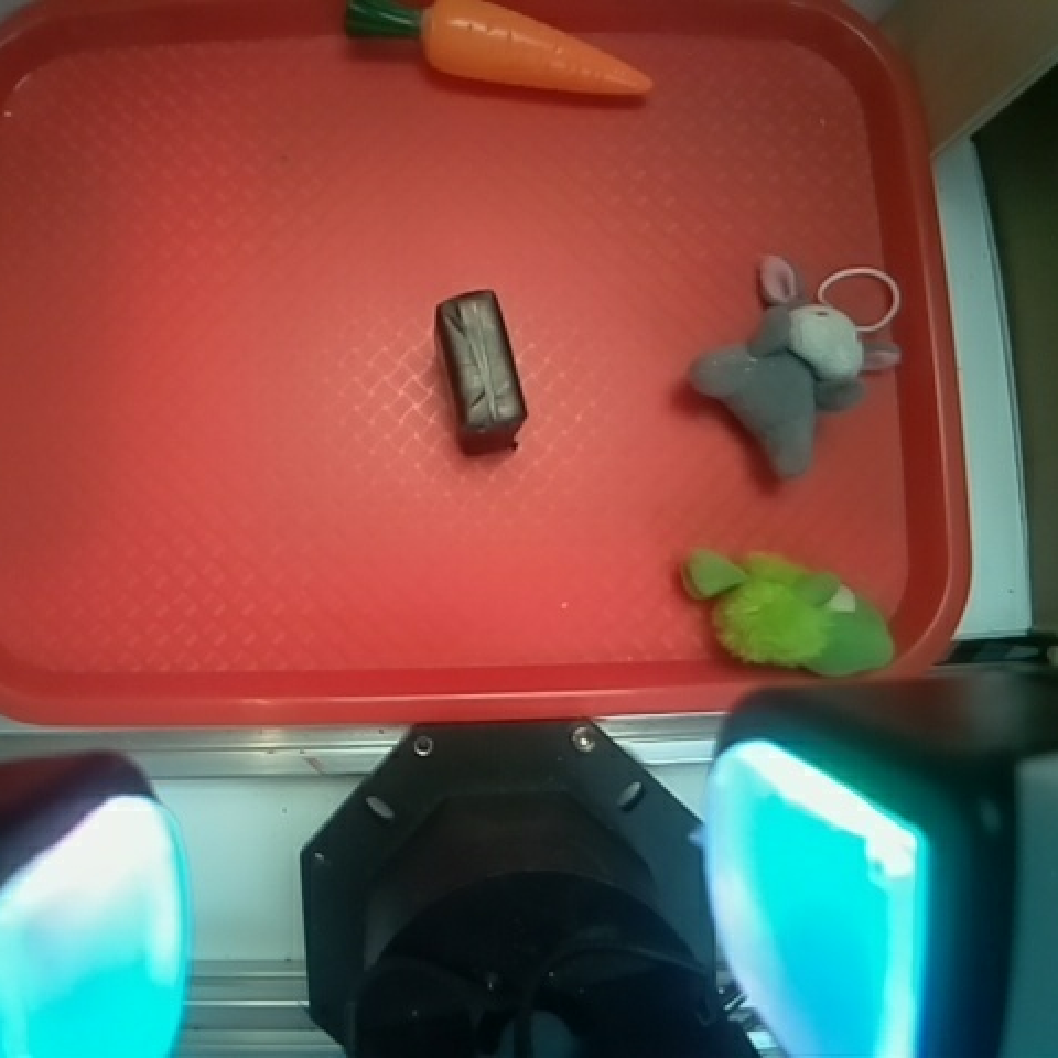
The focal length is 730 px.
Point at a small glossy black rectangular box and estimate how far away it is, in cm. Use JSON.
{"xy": [481, 371], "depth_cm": 23.9}
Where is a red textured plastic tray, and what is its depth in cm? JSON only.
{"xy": [181, 574], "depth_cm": 28.0}
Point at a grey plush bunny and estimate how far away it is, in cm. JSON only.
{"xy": [794, 371], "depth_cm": 26.2}
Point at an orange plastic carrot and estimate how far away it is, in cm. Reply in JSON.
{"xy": [521, 45], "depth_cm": 28.2}
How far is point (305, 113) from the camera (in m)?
0.29
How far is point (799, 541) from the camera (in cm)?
28.7
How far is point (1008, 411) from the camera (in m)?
0.30
